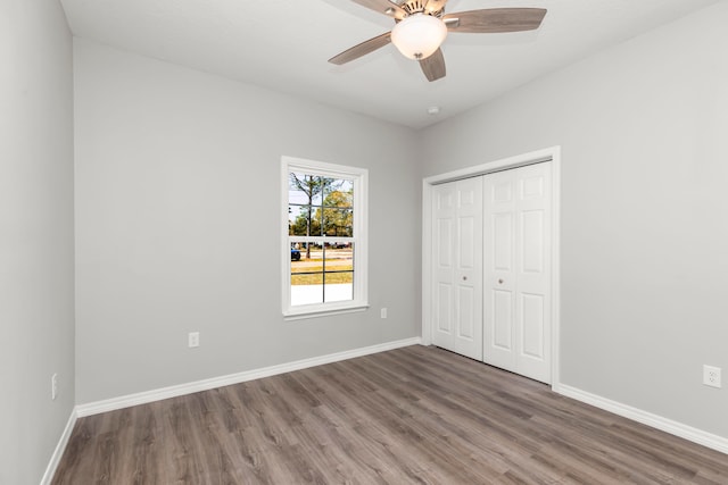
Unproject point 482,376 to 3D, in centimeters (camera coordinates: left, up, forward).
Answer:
(-112, -127, 328)

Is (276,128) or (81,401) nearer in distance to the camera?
(81,401)

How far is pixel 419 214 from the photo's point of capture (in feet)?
14.3

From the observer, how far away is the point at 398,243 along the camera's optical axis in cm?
423

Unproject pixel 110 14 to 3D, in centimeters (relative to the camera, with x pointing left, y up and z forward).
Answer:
(165, 149, 226)

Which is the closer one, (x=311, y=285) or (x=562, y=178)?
(x=562, y=178)

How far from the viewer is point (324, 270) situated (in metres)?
3.78

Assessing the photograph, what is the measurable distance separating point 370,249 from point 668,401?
2.75 metres

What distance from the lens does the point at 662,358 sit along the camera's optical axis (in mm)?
2350

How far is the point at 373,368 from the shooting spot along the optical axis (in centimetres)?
348

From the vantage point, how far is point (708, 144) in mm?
2164

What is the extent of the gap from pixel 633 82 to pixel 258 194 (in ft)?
10.1

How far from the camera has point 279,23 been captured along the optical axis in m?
2.35

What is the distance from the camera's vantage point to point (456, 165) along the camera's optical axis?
12.8 ft

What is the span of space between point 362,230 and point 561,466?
2680mm

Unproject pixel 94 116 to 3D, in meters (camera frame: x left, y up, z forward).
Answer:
(1.98, 0.93, 2.56)

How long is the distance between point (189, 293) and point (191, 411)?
0.91m

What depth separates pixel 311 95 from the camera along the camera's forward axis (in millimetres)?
3477

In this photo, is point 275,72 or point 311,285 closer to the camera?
point 275,72

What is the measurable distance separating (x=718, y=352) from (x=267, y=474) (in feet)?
9.04

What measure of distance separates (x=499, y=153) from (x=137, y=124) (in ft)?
10.4
